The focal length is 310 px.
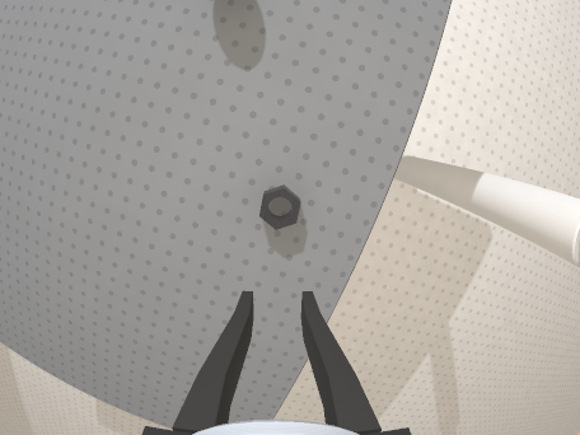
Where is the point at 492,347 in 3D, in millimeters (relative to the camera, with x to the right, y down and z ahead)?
(1083, 697, 1313)

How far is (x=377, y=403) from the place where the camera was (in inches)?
53.54

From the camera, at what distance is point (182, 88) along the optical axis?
0.801ft

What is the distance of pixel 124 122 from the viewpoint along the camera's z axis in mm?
249

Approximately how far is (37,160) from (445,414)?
6.866 feet

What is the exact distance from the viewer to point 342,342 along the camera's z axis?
1234mm

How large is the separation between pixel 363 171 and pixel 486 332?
150.4 cm

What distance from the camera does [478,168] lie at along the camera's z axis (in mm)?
1057

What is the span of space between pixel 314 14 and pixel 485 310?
1496 millimetres

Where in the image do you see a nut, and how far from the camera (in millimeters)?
(280, 219), 267 millimeters

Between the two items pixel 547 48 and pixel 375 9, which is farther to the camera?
pixel 547 48

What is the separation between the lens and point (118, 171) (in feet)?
0.85

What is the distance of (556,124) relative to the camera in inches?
39.86

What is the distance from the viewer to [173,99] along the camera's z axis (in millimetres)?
246

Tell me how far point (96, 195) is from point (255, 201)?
16.1 centimetres

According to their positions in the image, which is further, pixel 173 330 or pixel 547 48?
pixel 547 48

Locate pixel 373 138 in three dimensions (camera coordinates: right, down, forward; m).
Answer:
(0.074, -0.070, 0.262)

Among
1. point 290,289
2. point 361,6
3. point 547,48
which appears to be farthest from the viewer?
point 547,48
